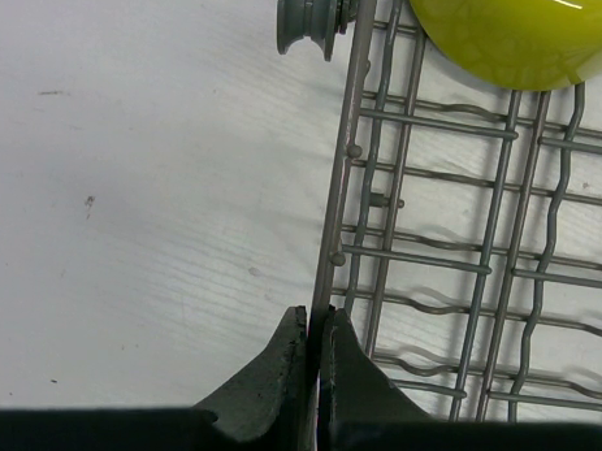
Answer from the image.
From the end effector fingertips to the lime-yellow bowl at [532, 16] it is 12.5cm.
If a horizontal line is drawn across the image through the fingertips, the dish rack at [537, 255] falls above it.
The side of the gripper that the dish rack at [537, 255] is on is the right.
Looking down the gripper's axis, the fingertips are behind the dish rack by 7.1cm.
